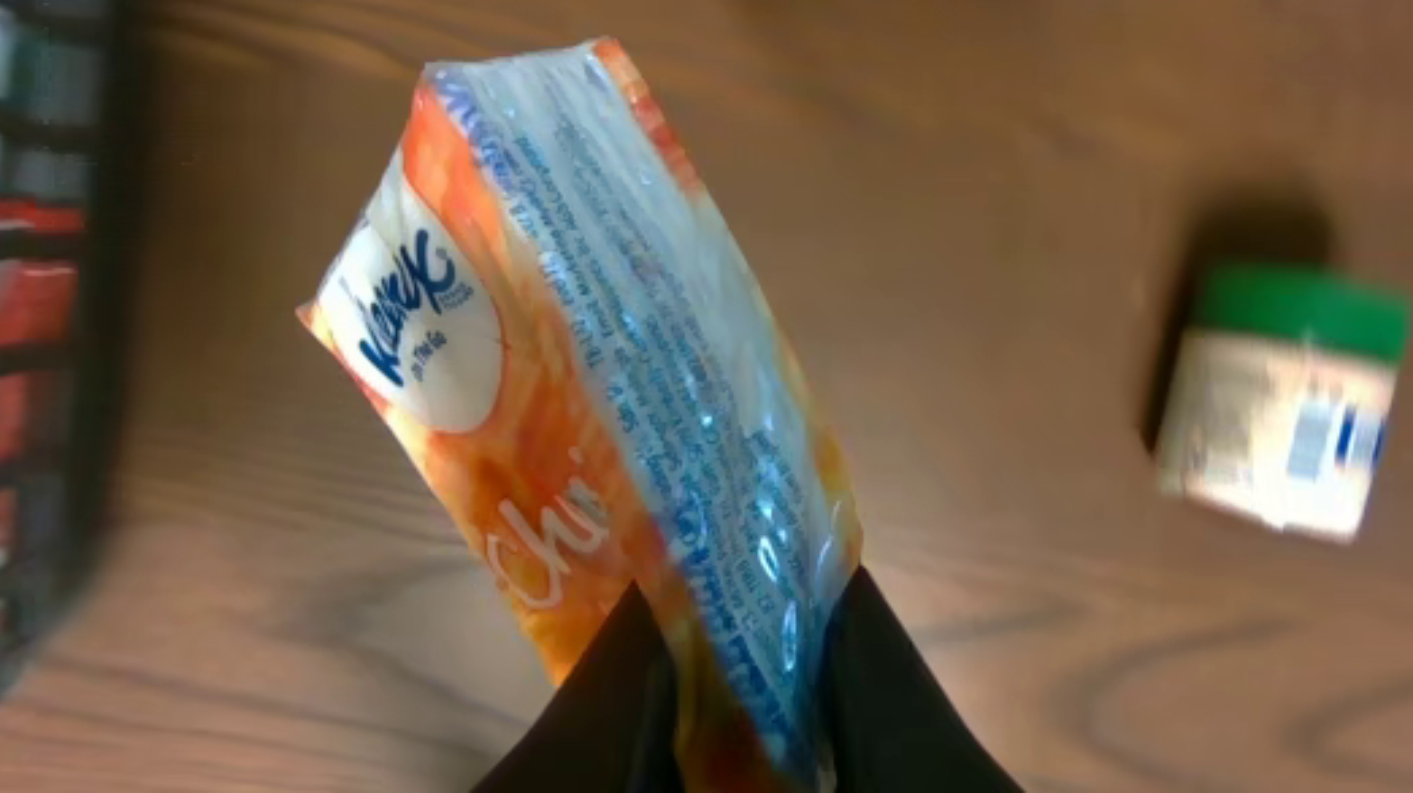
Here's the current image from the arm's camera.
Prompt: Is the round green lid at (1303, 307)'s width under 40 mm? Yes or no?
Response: yes

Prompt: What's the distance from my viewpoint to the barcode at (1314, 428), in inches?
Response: 11.1 in

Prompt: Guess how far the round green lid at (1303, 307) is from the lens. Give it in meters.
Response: 0.286 m

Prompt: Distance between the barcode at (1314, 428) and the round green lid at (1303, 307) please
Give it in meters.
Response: 0.040 m

